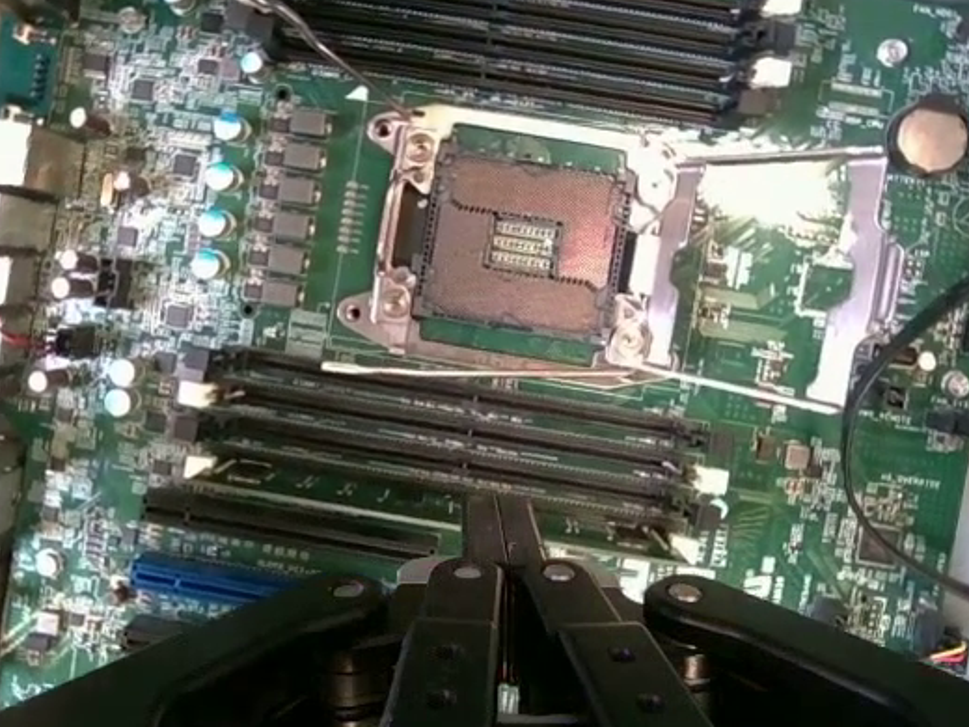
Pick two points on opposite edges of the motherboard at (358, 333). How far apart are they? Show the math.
True size ≈ 22.7 cm
Edge pixels: (9, 287), (842, 398)
Size in pixels = √((842 - 9)² + (398 - 287)²) = 840 px
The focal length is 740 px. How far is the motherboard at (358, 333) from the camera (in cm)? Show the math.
Distance from the camera = focal length · true size / size in pixels = 740 · 22.7 / 840 = 20.0 cm
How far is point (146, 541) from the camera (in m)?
0.23
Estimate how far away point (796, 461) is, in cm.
21.8
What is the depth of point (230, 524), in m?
0.22
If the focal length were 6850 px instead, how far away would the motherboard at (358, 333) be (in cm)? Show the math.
Distance from the camera = focal length · true size / size in pixels = 6850 · 22.7 / 840 = 185.1 cm
